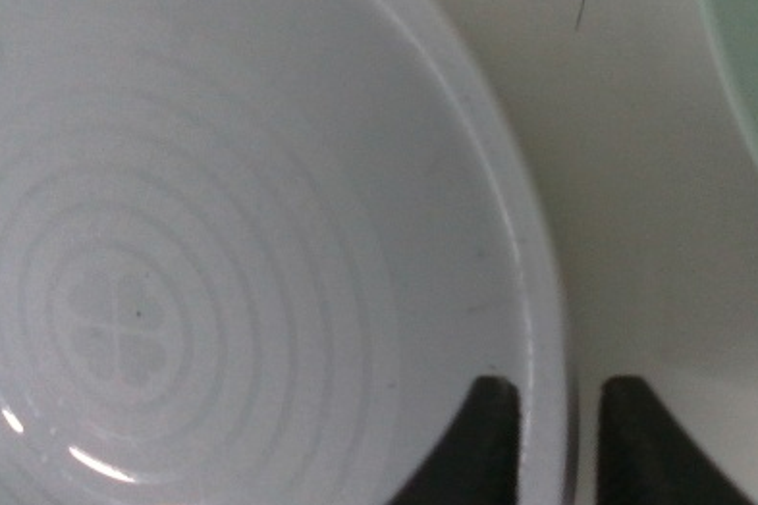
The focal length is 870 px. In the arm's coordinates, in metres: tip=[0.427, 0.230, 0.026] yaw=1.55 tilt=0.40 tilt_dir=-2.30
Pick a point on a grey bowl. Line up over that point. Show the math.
Grey bowl: pixel (143, 238)
Where the gripper would land: (574, 423)
Gap right in the picture ≈ -0.074 m
Gap up in the picture ≈ 0.026 m
Picture right, in the arm's axes = (cos(yaw), sin(yaw)) = (cos(1.55), sin(1.55)) = (0.021, 1.000)
Picture up, in the arm's axes = (-sin(yaw), cos(yaw)) = (-1.000, 0.021)
Move = gap right · picture right + gap up · picture up = -0.074 · (0.021, 1.000) + 0.026 · (-1.000, 0.021) = (-0.028, -0.073) m
New position = tip + move = (0.427, 0.230) + (-0.028, -0.073) = (0.399, 0.157) m
Distance to move = √((-0.028)² + (-0.073)²) = 0.078 m
Lined up to begin with (within 0.02 m)? 0.078 ≥ 0.02, so no
